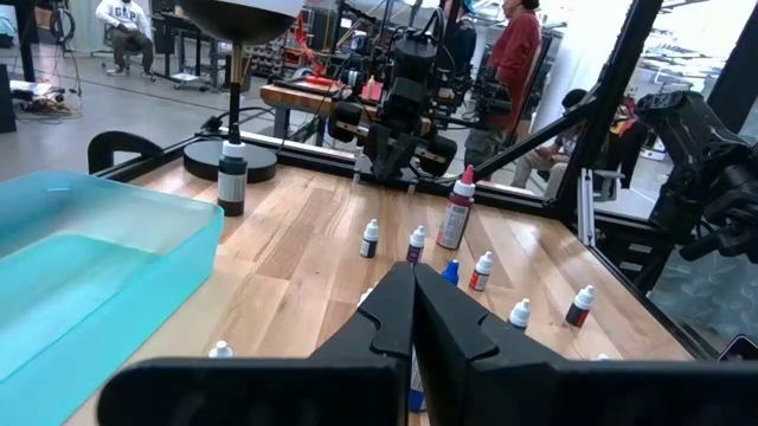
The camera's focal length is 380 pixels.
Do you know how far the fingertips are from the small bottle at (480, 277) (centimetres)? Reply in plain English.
The small bottle at (480, 277) is located 32.1 cm from the end effector's fingertips.
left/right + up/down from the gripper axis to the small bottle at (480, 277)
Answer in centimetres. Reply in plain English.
The sideways and vertical offset from the gripper's axis to the small bottle at (480, 277) is 9.5 cm right and 14.7 cm down.
